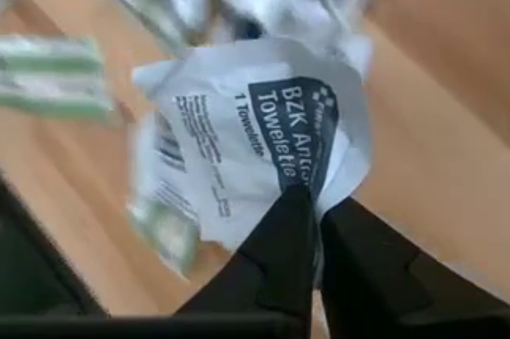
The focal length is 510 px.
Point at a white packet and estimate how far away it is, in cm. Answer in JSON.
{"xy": [258, 100], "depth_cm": 10.6}
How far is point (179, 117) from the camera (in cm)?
11.4
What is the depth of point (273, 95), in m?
0.105
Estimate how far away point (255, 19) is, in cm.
14.4
